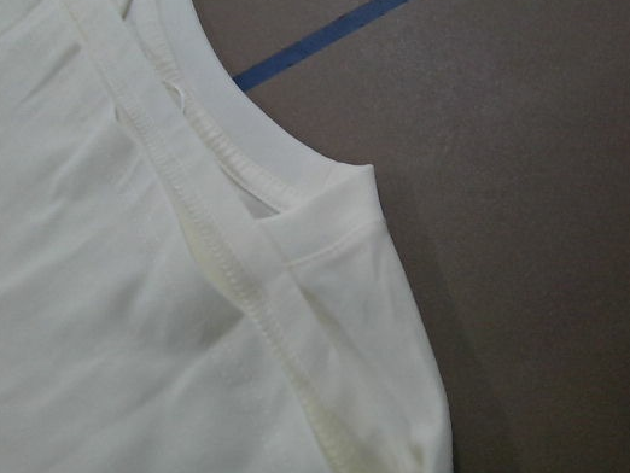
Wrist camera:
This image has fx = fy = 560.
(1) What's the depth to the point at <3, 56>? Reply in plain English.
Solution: From the lens, the point at <3, 56> is about 29.3 centimetres away.
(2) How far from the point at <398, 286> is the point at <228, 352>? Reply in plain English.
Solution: The straight-line distance between the point at <228, 352> and the point at <398, 286> is 6.2 centimetres.
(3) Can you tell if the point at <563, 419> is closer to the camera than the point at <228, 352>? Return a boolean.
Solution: True
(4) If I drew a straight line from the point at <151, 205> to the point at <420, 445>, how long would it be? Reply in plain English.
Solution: Measured point to point, the point at <151, 205> and the point at <420, 445> are 13.6 centimetres apart.
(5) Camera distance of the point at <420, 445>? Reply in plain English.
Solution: The estimated depth of the point at <420, 445> from the camera is 16.3 centimetres.
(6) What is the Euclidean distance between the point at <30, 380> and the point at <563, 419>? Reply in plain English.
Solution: Measured in 3D, the distance from the point at <30, 380> to the point at <563, 419> is 18.4 centimetres.
